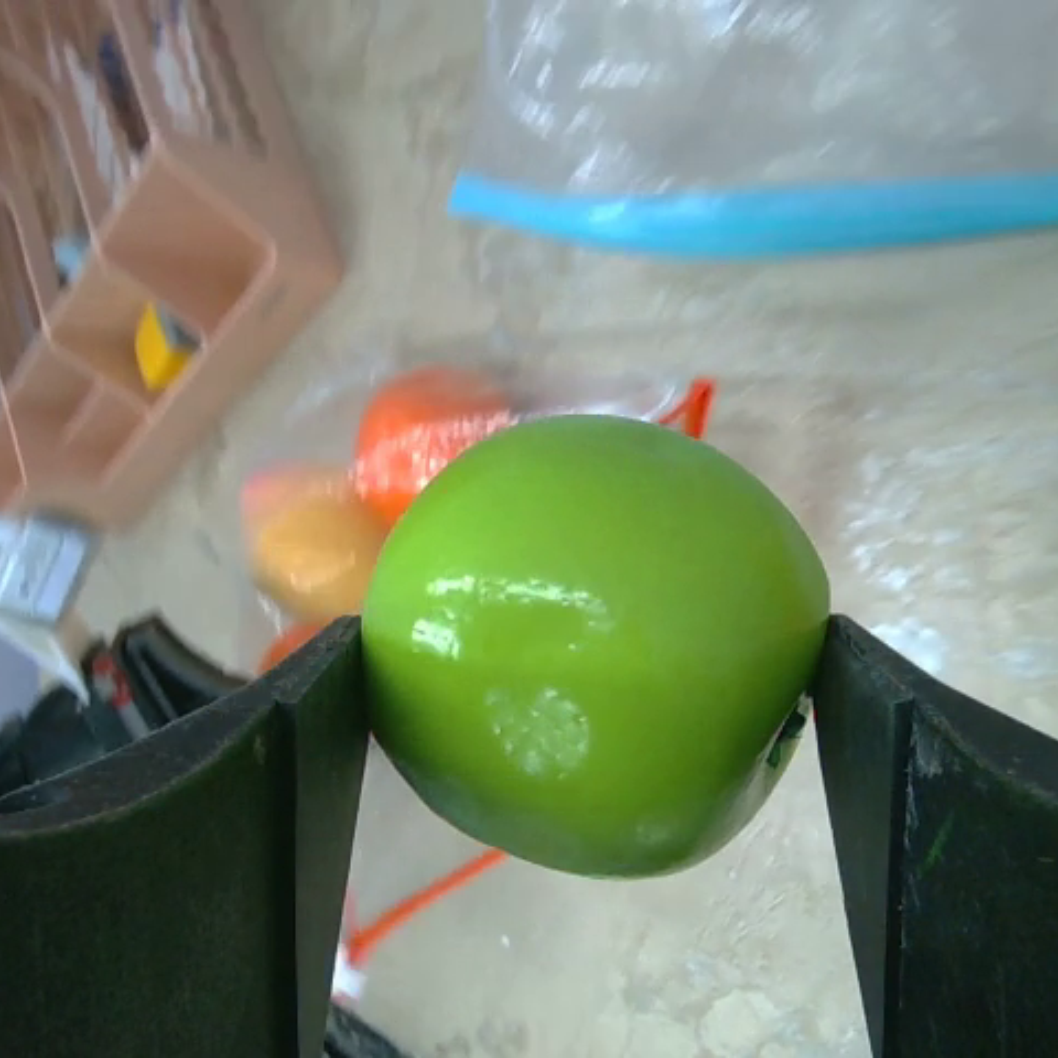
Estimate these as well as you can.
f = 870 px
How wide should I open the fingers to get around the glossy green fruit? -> 2.6 inches, roughly.
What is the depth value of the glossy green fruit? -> The camera is 4.5 inches from the glossy green fruit.
